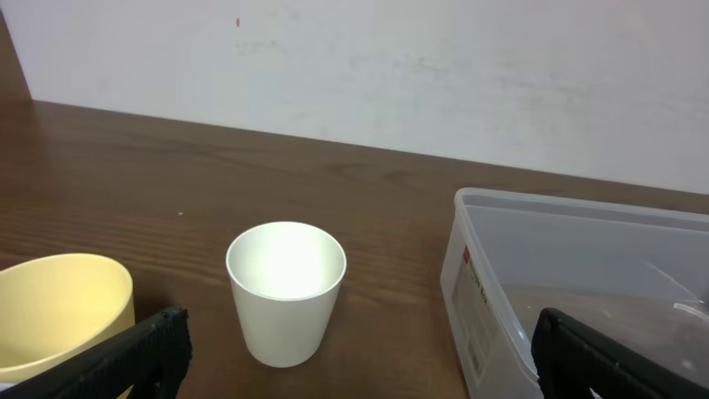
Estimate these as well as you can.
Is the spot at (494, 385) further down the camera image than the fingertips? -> Yes.
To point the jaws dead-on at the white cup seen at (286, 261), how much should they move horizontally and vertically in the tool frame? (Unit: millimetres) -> 53 millimetres to the left and 90 millimetres down.
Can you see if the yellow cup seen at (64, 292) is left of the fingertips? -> Yes.
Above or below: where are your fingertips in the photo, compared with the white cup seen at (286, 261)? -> Below.
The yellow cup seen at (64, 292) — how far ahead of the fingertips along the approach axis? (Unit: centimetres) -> 10.0 centimetres.
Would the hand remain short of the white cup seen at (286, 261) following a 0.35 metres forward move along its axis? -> No.
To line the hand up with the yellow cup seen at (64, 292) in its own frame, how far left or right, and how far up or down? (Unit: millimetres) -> 179 millimetres to the left and 74 millimetres down.
